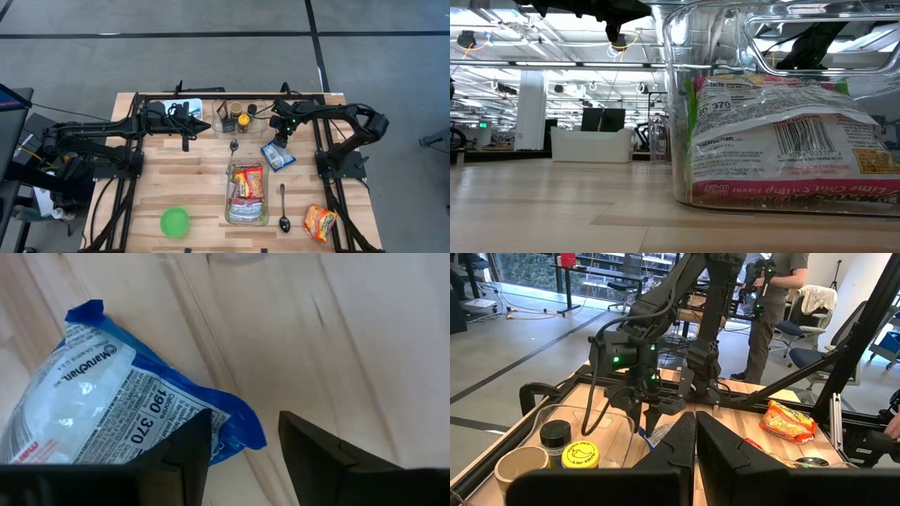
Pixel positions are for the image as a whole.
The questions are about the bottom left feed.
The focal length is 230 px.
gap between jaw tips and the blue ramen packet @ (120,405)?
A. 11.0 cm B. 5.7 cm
B. 5.7 cm
